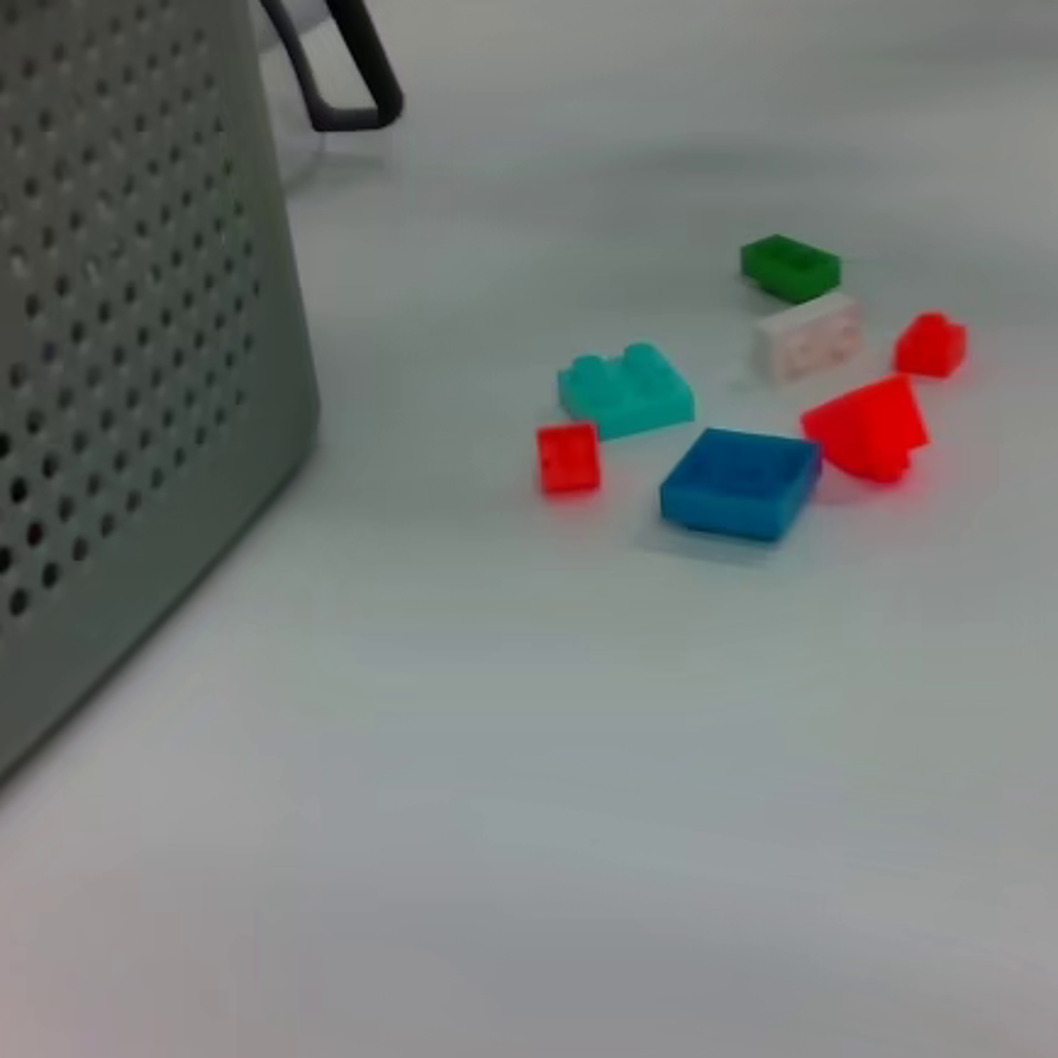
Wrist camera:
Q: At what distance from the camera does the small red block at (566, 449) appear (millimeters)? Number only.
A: 389
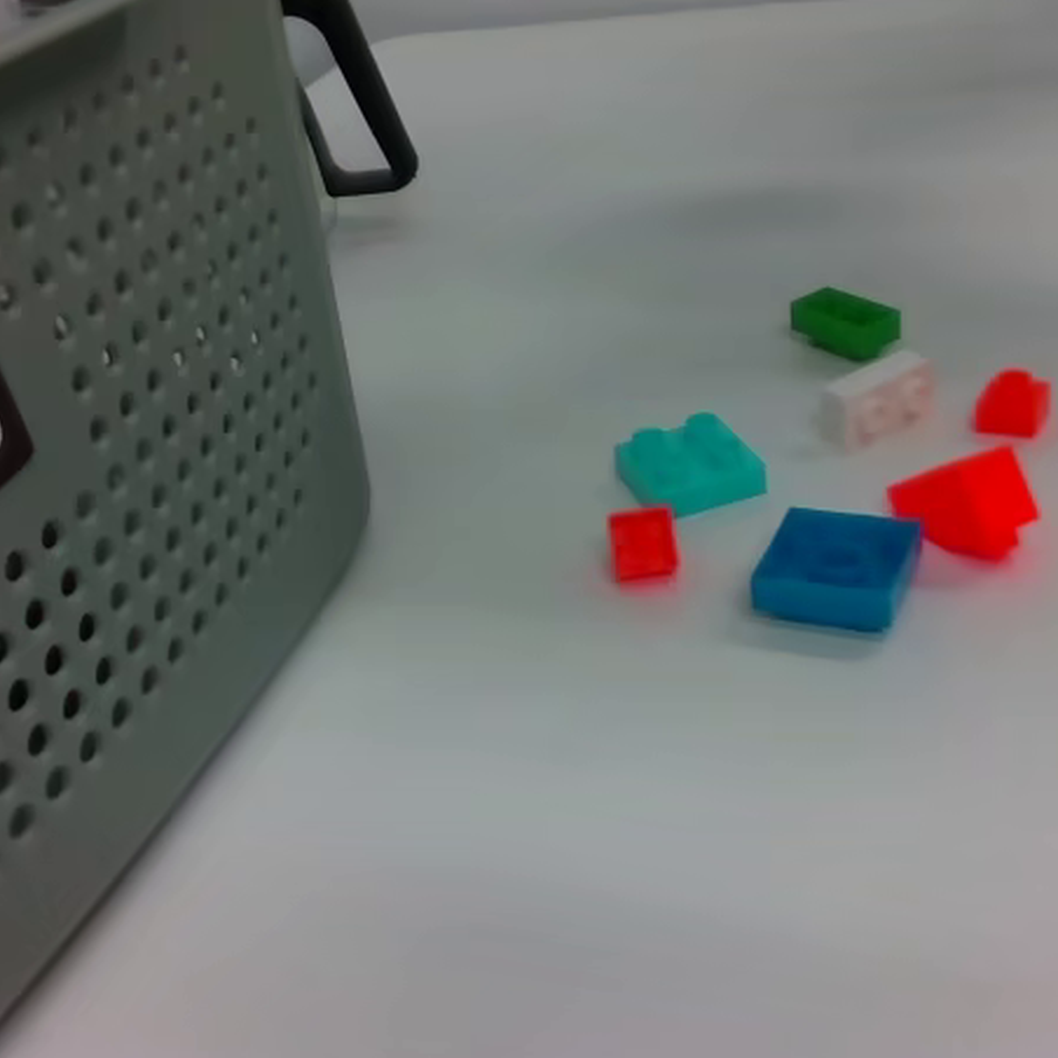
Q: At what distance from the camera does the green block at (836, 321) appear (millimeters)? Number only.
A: 431
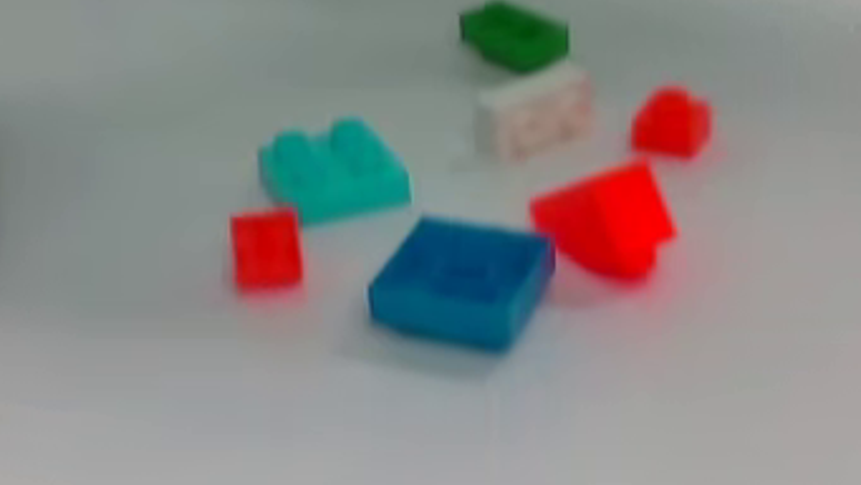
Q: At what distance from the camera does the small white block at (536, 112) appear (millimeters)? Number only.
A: 400
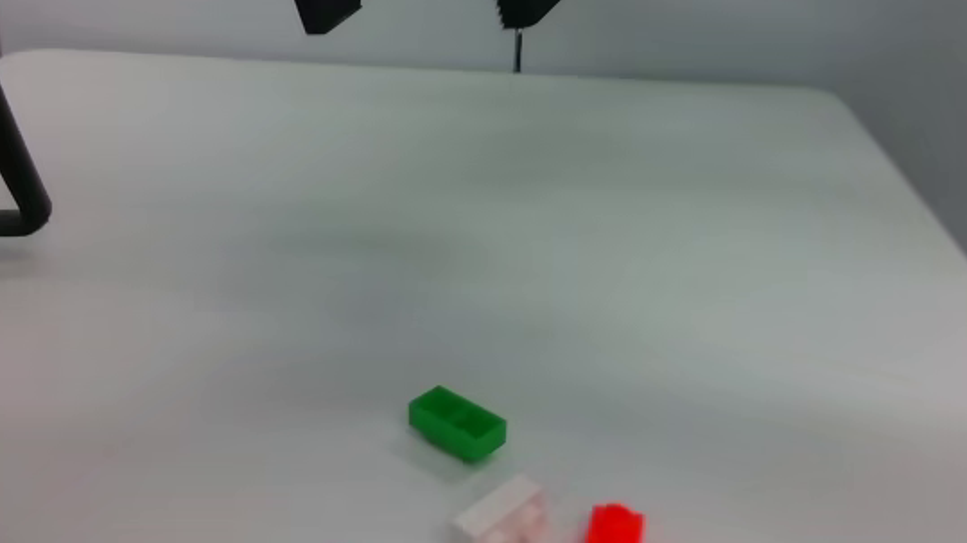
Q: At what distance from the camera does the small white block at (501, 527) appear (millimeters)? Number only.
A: 317
